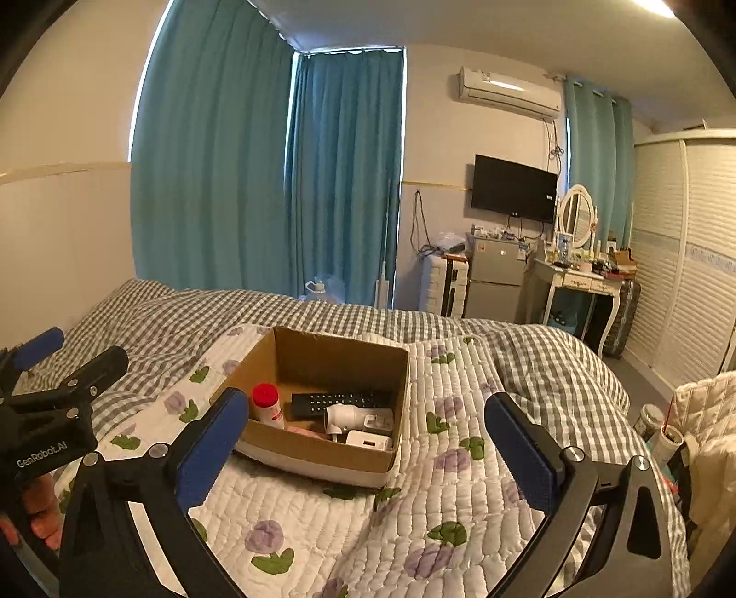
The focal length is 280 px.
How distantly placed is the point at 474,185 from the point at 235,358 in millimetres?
2039

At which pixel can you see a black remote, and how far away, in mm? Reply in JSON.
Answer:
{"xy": [342, 399], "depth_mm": 424}

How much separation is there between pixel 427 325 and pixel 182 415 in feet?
1.75

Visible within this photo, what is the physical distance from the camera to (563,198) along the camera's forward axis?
1747mm

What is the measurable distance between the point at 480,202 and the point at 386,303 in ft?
3.75

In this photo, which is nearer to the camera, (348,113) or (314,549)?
(314,549)

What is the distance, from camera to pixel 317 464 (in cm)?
28.2

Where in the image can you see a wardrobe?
(681, 257)

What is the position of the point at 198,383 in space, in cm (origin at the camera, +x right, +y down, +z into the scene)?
(-28.7, 12.6, 40.9)

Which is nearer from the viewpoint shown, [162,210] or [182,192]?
[162,210]

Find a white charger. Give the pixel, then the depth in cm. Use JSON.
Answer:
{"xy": [368, 440], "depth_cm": 28.2}

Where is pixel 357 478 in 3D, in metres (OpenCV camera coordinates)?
(-0.012, 0.193, 0.285)

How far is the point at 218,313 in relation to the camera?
1.994ft

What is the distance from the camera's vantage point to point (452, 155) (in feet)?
6.25

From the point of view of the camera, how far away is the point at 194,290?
734 millimetres

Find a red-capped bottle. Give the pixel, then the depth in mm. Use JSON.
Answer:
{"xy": [268, 404], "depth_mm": 341}

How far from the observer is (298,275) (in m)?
2.43

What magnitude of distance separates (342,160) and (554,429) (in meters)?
2.31

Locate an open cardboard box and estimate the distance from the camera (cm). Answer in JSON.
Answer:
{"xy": [340, 354], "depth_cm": 43.4}

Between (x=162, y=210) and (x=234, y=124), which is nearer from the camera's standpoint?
(x=162, y=210)

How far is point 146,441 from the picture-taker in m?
0.24

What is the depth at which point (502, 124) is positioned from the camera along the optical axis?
1.73m

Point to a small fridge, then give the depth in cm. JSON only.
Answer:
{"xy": [494, 281], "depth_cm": 180.2}
